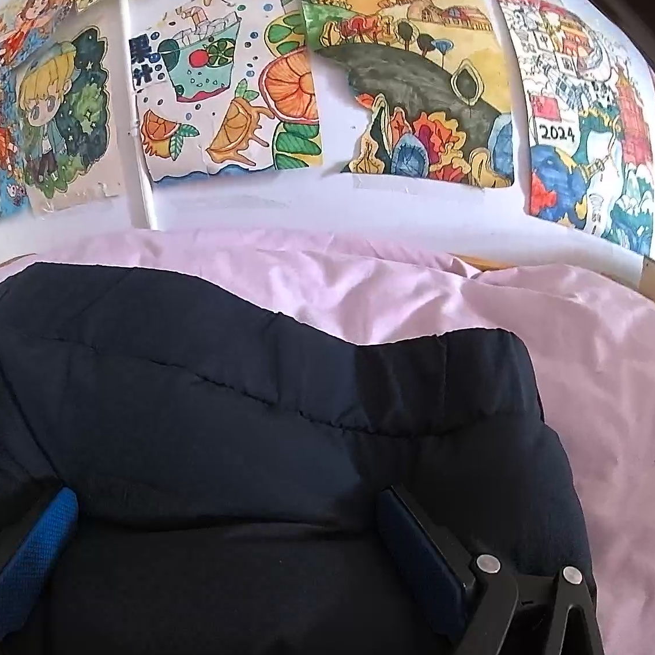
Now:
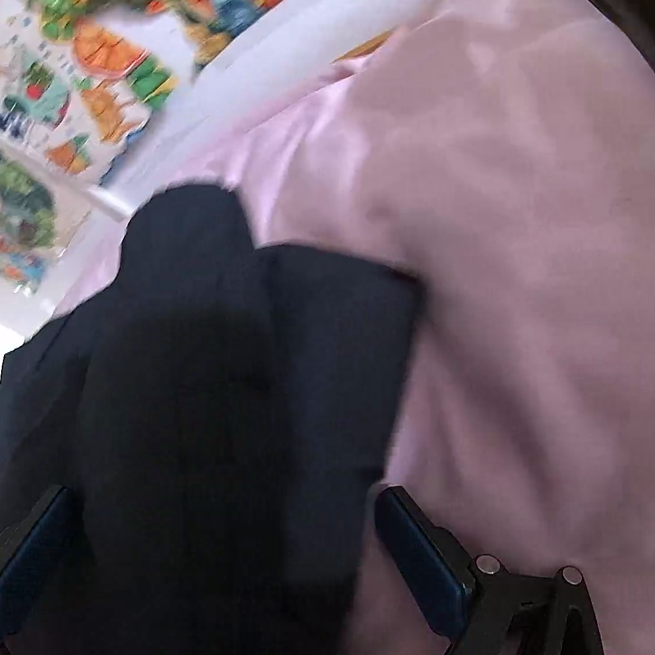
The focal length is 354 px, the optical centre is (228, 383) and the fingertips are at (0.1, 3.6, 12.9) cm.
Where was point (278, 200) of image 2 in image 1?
[393, 333]
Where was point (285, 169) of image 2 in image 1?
[408, 315]
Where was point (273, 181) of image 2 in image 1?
[396, 318]
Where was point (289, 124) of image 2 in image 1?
[416, 281]
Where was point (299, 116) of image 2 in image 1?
[427, 281]
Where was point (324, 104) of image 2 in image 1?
[453, 288]
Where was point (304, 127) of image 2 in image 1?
[435, 294]
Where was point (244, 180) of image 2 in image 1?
[360, 296]
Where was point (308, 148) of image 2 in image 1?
[444, 317]
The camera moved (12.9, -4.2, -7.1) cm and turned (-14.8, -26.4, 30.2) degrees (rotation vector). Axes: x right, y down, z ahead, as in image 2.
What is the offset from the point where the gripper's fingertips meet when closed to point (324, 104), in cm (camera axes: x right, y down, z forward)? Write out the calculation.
In image 1: (453, 288)
Lens distortion: too large to triangulate
Depth: about 19.6 cm
Right of the camera: about 7.2 cm
Down from the camera: about -20.9 cm
From the fingertips = (right, down, depth) - fingertips = (7.2, -20.9, 19.6) - (0.1, 3.6, 12.9) = (7.1, -24.5, 6.7) cm
Between the fingers? no
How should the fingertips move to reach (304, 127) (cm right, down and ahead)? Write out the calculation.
In image 1: (435, 294)
Lens distortion: too large to triangulate
Depth: about 20.3 cm
Right of the camera: about 5.5 cm
Down from the camera: about -18.6 cm
From the fingertips = (right, down, depth) - fingertips = (5.5, -18.6, 20.3) - (0.1, 3.6, 12.9) = (5.4, -22.2, 7.4) cm
Between the fingers? no
